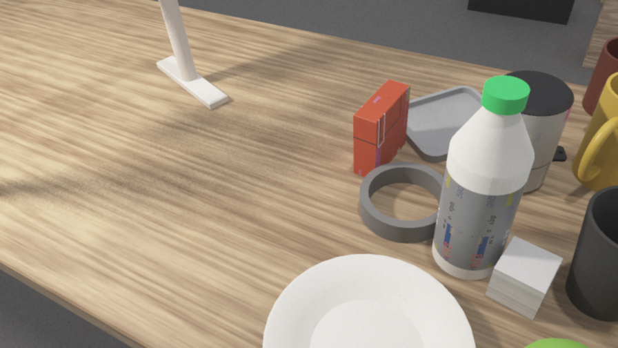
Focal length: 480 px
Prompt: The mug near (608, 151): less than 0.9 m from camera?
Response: yes

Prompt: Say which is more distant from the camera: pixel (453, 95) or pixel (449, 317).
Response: pixel (453, 95)

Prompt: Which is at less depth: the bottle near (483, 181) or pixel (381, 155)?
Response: the bottle near (483, 181)

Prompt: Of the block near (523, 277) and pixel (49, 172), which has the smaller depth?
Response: the block near (523, 277)

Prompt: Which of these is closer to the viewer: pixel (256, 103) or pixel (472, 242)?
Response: pixel (472, 242)

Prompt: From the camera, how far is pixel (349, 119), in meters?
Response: around 0.626 m

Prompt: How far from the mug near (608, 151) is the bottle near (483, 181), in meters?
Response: around 0.203 m

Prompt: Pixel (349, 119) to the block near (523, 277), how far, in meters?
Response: around 0.308 m

